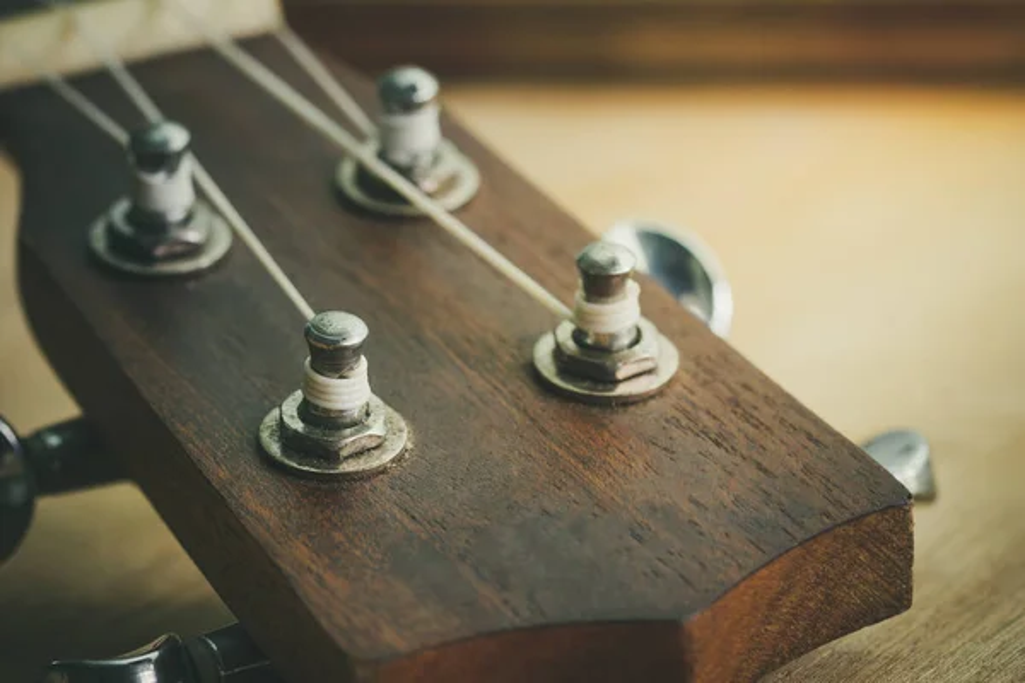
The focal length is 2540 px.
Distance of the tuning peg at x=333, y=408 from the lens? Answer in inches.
around 9.4 in
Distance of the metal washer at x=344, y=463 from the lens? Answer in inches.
around 9.4 in
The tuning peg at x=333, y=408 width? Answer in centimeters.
around 1.3 cm
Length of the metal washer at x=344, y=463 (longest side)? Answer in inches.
around 0.5 in
